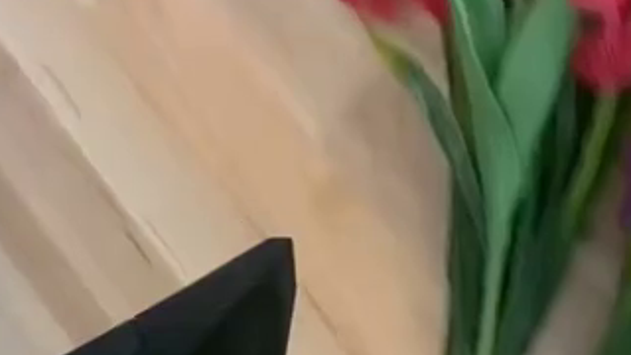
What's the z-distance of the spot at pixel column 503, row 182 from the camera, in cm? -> The camera is 17.8 centimeters from the spot at pixel column 503, row 182.
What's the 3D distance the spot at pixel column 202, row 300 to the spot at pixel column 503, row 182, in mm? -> approx 118 millimeters
